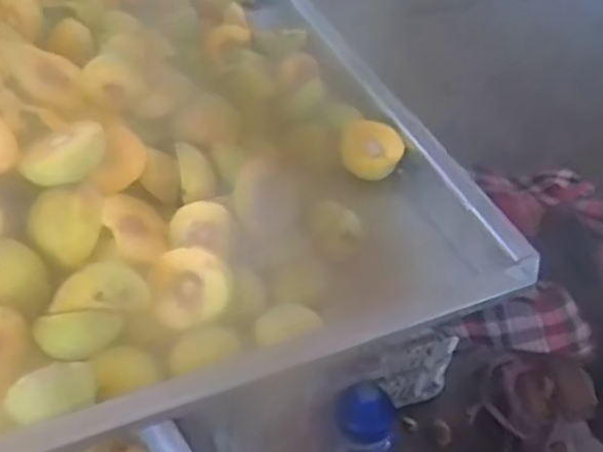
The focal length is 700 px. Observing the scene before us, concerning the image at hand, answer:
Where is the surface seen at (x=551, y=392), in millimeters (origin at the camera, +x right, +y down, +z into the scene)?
(236, 157, 655)

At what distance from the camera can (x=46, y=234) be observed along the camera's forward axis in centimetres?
51.9

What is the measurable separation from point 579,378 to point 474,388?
136mm

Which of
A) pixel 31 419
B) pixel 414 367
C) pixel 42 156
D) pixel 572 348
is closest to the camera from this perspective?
pixel 31 419

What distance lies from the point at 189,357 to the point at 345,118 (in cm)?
32.2

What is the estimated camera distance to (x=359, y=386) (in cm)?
75.4

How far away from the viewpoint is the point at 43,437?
447mm

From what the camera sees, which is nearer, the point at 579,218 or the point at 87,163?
the point at 87,163

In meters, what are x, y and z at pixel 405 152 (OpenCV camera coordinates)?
(0.101, -0.072, 0.680)

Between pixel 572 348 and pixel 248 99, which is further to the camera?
pixel 248 99

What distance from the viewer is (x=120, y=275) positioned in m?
0.495

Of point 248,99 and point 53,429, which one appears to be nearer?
point 53,429

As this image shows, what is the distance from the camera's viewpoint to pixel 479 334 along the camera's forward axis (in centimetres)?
66.2

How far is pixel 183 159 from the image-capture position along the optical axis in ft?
1.939

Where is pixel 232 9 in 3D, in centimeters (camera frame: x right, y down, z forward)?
(-8.3, -26.3, 85.4)

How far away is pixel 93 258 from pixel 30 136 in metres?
0.124

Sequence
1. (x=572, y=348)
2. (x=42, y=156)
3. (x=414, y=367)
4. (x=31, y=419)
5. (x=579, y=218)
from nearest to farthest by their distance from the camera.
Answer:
(x=31, y=419) < (x=42, y=156) < (x=572, y=348) < (x=579, y=218) < (x=414, y=367)

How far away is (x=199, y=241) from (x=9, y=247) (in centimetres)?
14.1

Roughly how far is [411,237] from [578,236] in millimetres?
197

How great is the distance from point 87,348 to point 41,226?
0.097m

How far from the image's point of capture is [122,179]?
1.876 ft

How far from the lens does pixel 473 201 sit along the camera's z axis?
0.632 meters

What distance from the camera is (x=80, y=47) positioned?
0.722m
